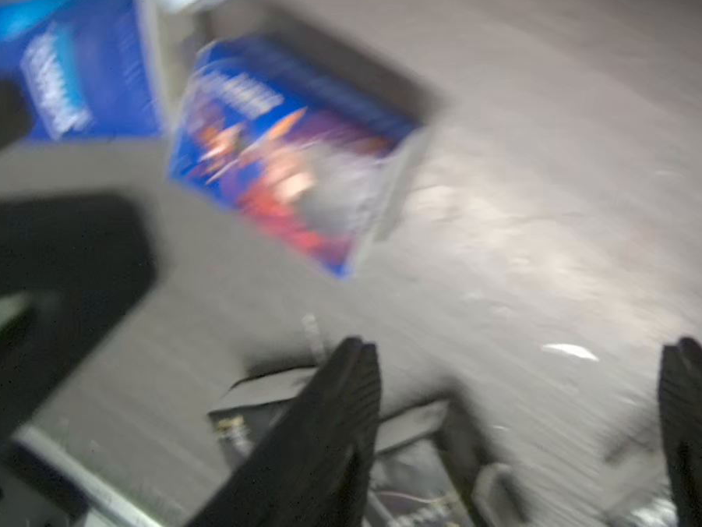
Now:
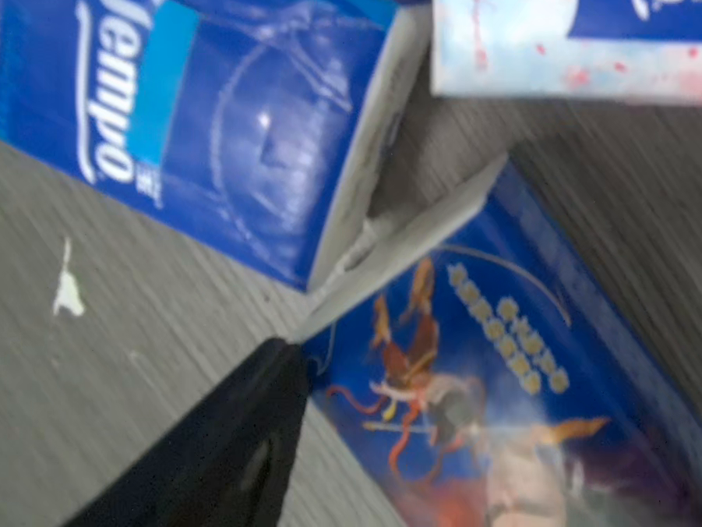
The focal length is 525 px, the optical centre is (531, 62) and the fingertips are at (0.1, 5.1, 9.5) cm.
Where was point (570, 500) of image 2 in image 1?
[308, 157]
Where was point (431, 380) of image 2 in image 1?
[226, 134]
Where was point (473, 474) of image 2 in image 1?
[262, 171]
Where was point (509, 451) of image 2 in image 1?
[271, 147]
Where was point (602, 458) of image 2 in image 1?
[309, 126]
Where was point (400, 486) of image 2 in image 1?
[239, 199]
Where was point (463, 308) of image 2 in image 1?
[223, 89]
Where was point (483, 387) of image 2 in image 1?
[247, 122]
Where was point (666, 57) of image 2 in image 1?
out of view
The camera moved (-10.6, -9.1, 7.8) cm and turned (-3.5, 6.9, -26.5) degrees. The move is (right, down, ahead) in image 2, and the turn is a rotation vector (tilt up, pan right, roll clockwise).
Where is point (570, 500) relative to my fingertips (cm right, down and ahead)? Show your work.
In image 1: (308, 157)
Lens distortion: small
With the camera's turn undone = (308, 157) rotated by (3.5, -6.9, 26.5) degrees = (219, 0)
Parallax in y = 0 − 500 = -500 px
Pixels from centre = 0 − 62 = -62 px
Depth = (focal length × move down − pixels from centre × move ahead) / parallax = (525 × (-9.1) − (-62) × 7.8) / (-500) = (-4777.5 − (-483.6)) / (-500) = -4293.9 / (-500) = 8.6 cm
Right of the camera ≈ 0.7 cm
Down from the camera ≈ 6.7 cm
From the fingertips = (right, down, depth) − fingertips = (0.7, 6.7, 8.6) − (0.1, 5.1, 9.5) = (0.6, 1.6, -0.9) cm
Between the fingers? maybe
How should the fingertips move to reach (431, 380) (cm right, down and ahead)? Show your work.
In image 1: (226, 134)
Lens distortion: small
With the camera's turn undone = (226, 134) rotated by (3.5, -6.9, 26.5) degrees = (143, -63)
Parallax in y = -63 − 380 = -443 px
Pixels from centre = -63 − 62 = -125 px
Depth = (focal length × move down − pixels from centre × move ahead) / parallax = (525 × (-9.1) − (-125) × 7.8) / (-443) = (-4777.5 − (-975)) / (-443) = -3802.5 / (-443) = 8.6 cm
Right of the camera ≈ -1.6 cm
Down from the camera ≈ 4.9 cm
From the fingertips = (right, down, depth) − fingertips = (-1.6, 4.9, 8.6) − (0.1, 5.1, 9.5) = (-1.7, -0.2, -0.9) cm
Between the fingers? yes
